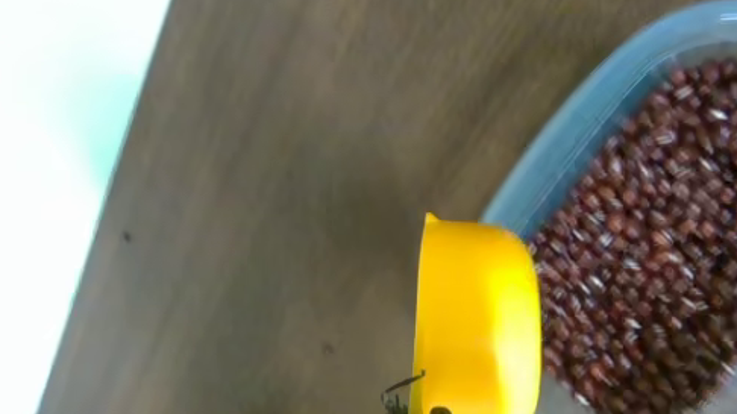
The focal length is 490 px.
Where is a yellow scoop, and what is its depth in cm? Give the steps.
Position in the image: (478, 301)
Opposite edges: (416, 328), (538, 337)
Apparent span = √((538 − 416)² + (337 − 328)²) = 122 px
Physical span ≈ 2.9 cm
Distance from the camera = focal length × physical span ÷ apparent span = 490 × 2.9 ÷ 122 = 11.6 cm
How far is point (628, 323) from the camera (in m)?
0.197
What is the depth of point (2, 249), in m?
0.370
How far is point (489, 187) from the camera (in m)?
0.255
